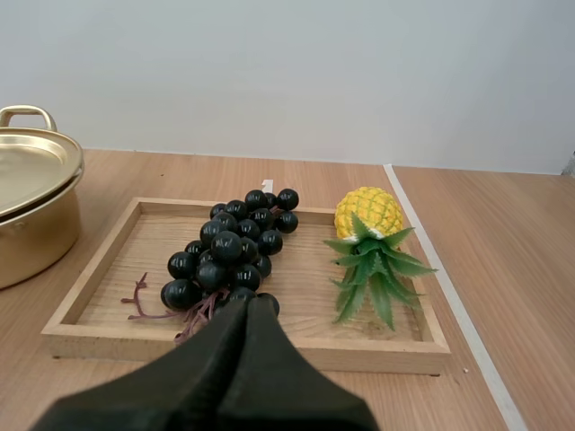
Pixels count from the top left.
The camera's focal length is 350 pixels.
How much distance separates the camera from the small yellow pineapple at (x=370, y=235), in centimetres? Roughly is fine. Close to 26 centimeters.
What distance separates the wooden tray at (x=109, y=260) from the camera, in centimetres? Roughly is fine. It's about 28 centimeters away.
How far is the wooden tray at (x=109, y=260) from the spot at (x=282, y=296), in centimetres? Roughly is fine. They're about 15 centimeters apart.
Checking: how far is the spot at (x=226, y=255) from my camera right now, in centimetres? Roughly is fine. Its depth is about 23 centimeters.
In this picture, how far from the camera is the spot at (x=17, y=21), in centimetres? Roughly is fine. Somewhere near 38 centimeters.
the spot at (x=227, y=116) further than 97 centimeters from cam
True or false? false
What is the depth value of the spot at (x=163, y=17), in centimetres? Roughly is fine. Its depth is about 38 centimeters.
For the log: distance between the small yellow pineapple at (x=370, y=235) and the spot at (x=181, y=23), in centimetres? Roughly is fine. My estimate is 32 centimeters.
